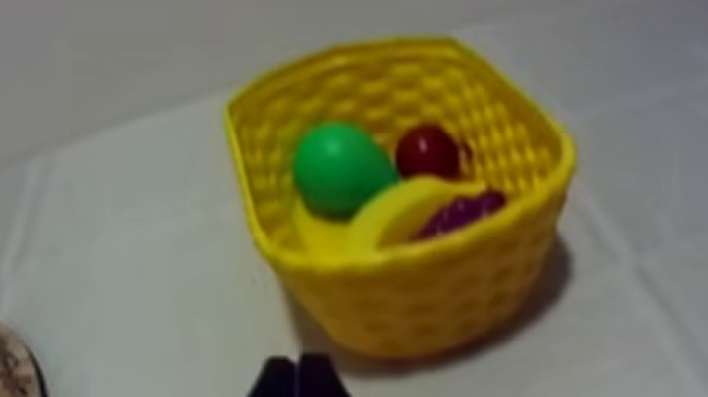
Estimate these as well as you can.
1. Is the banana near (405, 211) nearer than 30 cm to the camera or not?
no
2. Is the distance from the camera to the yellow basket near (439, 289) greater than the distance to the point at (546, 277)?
no
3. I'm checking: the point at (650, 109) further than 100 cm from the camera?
no
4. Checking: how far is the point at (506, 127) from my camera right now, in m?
Depth: 0.401 m.
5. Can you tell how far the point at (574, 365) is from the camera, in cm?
It's 33.3 cm away.
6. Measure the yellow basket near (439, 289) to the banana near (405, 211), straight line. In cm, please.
Around 11.6 cm.
